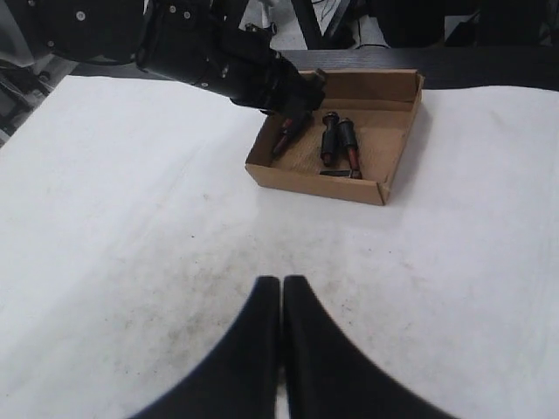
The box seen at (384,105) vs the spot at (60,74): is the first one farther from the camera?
no
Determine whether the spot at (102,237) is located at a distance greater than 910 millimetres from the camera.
no
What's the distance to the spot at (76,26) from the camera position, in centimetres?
29.0 centimetres, roughly.
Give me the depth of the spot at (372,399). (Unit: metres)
I'd say 0.064 metres.
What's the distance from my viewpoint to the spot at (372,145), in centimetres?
The depth is 47.3 centimetres.
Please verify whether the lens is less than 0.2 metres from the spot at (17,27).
no
